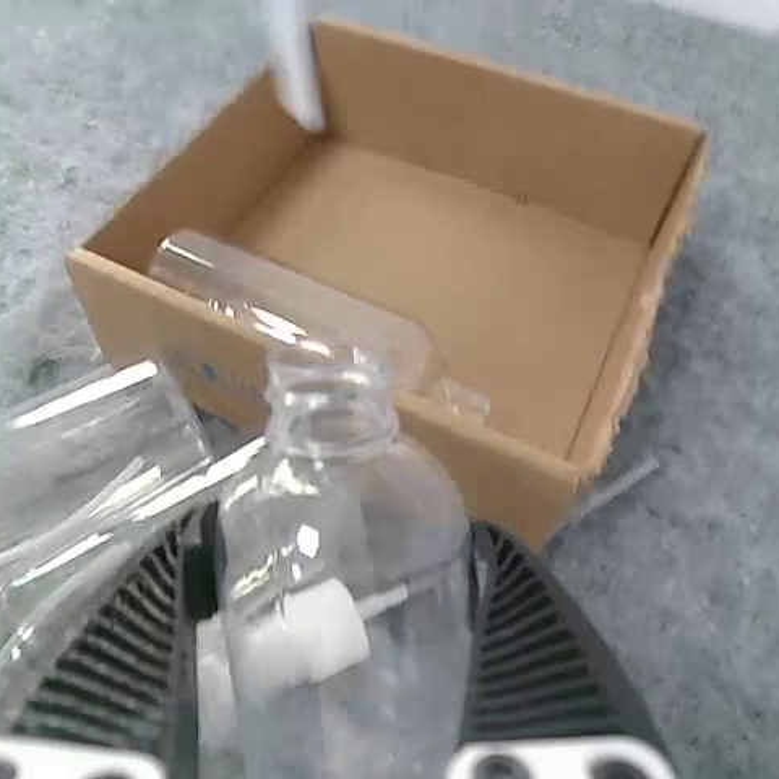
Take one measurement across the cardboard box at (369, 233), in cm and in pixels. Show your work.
Real size ≈ 17.0 cm
Edges: (178, 155), (646, 348)
Size in the image = √((646 − 178)² + (348 − 155)²) = 506 px
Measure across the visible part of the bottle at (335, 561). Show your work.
Real size ≈ 4.1 cm
Edges: (224, 563), (467, 560)
Size in the image = √((467 − 224)² + (563 − 560)²) = 243 px
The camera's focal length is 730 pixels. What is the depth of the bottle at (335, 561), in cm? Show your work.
Distance from the camera = focal length × real size ÷ size in the image = 730 × 4.1 ÷ 243 = 12.3 cm
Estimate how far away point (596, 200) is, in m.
0.289
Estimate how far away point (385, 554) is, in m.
0.122
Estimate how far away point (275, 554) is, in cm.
12.3
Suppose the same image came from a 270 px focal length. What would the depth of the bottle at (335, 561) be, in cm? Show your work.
Distance from the camera = focal length × real size ÷ size in the image = 270 × 4.1 ÷ 243 = 4.6 cm
